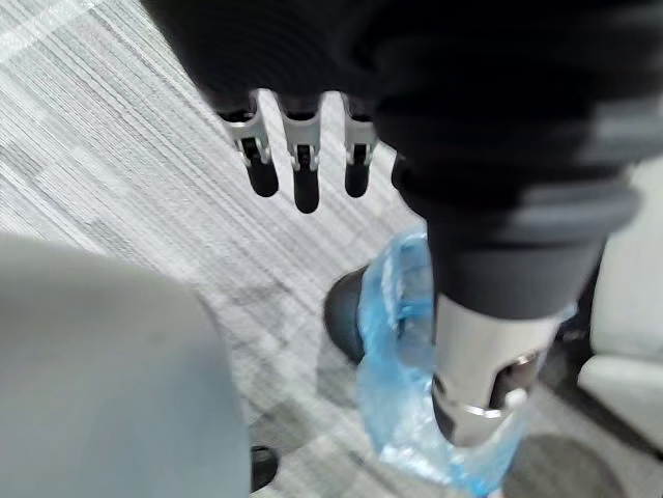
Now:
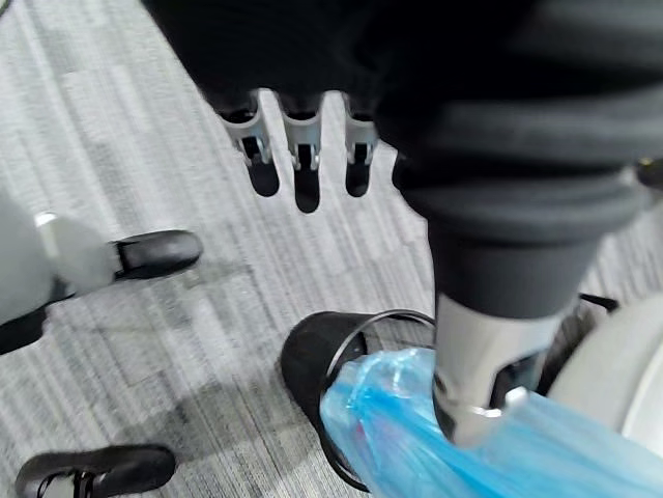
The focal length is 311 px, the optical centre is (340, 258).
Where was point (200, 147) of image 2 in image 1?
[176, 186]
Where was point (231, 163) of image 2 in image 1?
[211, 188]
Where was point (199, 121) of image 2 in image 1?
[165, 164]
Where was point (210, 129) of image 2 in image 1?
[178, 166]
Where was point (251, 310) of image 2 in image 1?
[285, 307]
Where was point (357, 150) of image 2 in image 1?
on the gripper
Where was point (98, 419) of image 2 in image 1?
hidden
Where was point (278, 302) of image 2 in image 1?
[305, 290]
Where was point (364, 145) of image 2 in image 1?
on the gripper
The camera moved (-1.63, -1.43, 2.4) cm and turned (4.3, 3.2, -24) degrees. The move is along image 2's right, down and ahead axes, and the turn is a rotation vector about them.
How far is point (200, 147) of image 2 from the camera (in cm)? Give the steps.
Match in image 1: (176, 186)
Lens distortion: small
With the camera's turn undone = (176, 186) rotated by (-4.3, -3.2, 24) degrees = (197, 144)
Parallax in x = 197 - 200 = -3 px, too small to triangulate
Depth ≈ 53.1 cm
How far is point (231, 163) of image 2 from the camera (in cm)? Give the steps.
Match in image 1: (211, 188)
Lens distortion: small
With the camera's turn undone = (211, 188) rotated by (-4.3, -3.2, 24) degrees = (229, 160)
Parallax in y = 160 - 163 = -3 px, too small to triangulate
Depth ≈ 55.1 cm
